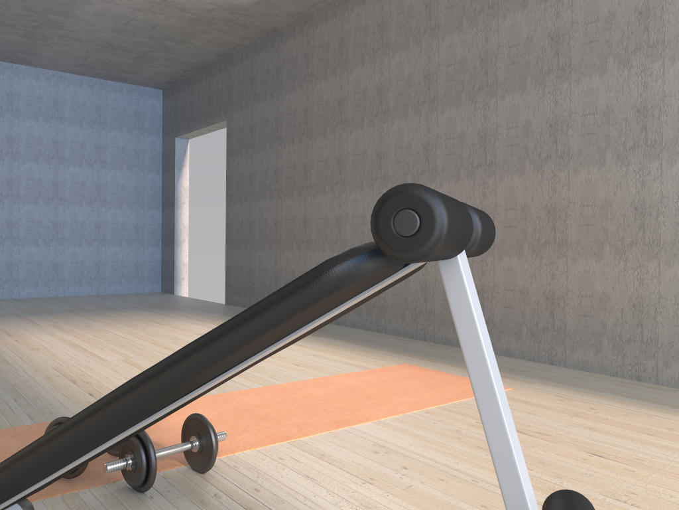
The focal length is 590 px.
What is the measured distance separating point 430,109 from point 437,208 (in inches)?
147

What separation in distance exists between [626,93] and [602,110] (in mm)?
146

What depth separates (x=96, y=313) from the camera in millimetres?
5586

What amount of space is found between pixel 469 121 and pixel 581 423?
7.25 feet

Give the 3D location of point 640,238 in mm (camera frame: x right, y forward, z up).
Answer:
(1543, 3011, 87)

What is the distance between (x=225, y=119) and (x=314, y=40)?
1.76 meters

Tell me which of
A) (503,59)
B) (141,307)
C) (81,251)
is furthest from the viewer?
(81,251)

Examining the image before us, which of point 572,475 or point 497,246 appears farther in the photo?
point 497,246

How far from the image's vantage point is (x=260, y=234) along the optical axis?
600 cm

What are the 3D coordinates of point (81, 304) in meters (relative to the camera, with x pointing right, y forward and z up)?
(-2.81, 6.39, -0.54)

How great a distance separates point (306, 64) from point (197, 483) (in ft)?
14.4

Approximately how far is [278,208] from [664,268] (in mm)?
3603

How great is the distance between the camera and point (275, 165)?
577 cm

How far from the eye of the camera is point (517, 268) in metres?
3.59

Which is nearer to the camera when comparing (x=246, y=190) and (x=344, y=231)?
(x=344, y=231)

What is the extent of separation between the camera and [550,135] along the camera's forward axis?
3.42m

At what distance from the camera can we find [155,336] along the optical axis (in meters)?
4.29

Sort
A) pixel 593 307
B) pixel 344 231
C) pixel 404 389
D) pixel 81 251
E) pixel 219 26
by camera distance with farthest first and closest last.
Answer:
pixel 81 251 → pixel 219 26 → pixel 344 231 → pixel 593 307 → pixel 404 389

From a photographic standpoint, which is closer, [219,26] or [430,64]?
[430,64]

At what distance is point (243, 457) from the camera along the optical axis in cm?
188

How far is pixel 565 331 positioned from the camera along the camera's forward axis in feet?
11.0

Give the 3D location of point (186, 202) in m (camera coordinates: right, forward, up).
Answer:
(-2.03, 7.81, 0.69)

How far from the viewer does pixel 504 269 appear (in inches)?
144
